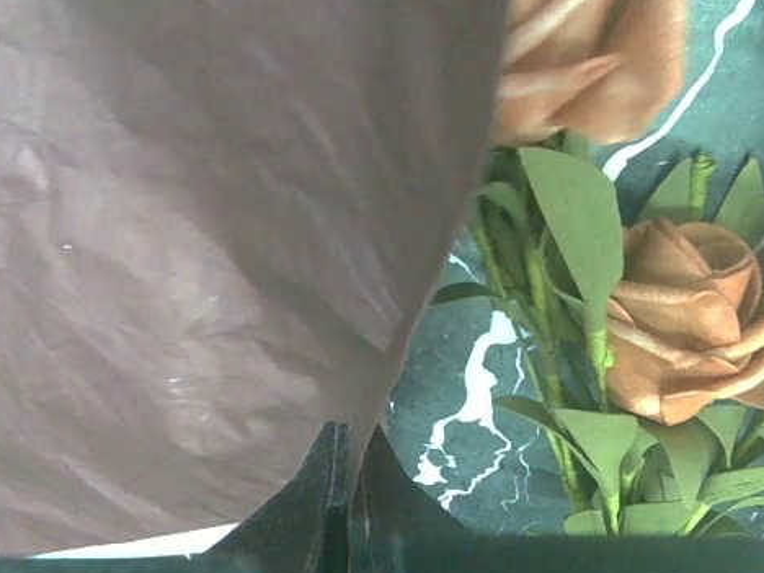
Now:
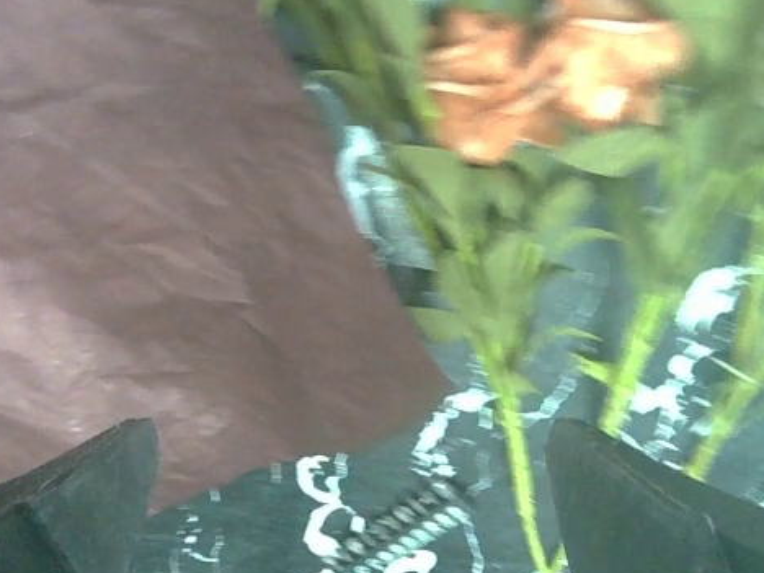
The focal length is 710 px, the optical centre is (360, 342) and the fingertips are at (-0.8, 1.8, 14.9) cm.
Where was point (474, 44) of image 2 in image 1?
[684, 292]
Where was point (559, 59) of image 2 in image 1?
out of view
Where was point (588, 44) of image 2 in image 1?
out of view
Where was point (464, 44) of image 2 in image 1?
[670, 288]
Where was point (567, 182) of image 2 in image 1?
out of view
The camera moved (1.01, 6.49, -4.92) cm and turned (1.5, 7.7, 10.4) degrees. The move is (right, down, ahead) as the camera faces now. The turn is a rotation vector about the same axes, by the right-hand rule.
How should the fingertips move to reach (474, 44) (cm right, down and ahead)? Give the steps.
Match in image 1: (684, 292)
Lens distortion: small
With the camera's turn undone = (684, 292) rotated by (-1.5, -7.7, -10.4) degrees = (563, 266)
Disparity in y = 266 − 44 = 222 px
Pixels from centre = 266 − 342 = -76 px
Depth = (focal length × move down − pixels from centre × move ahead) / disparity = (710 × 6.49 − (-76) × (-4.92)) / 222 = (4607.9 − 373.92) / 222 = 4233.98 / 222 = 19.1 cm
Right of the camera = (x − centre x) × depth / focal length = (474 − 360) × 19.1 / 710 = 3.1 cm
Down from the camera = (y − centre y) × depth / focal length = (44 − 342) × 19.1 / 710 = -8.0 cm
From the fingertips = (right, down, depth) − fingertips = (3.1, -8.0, 19.1) − (-0.8, 1.8, 14.9) = (3.9, -9.8, 4.2) cm
Would the fingertips close on that exact spot? no
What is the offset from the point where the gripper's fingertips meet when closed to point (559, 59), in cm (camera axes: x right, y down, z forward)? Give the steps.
Match in image 1: out of view, so can't triangulate
Estimated depth ≈ 19.6 cm
Right of the camera = (x − centre x) × depth / focal length = (559 − 360) × 19.6 / 710 = 5.5 cm
Down from the camera = (y − centre y) × depth / focal length = (59 − 342) × 19.6 / 710 = -7.8 cm
From the fingertips = (right, down, depth) − fingertips = (5.5, -7.8, 19.6) − (-0.8, 1.8, 14.9) = (6.3, -9.6, 4.7) cm
Would the fingertips close on that exact spot? no
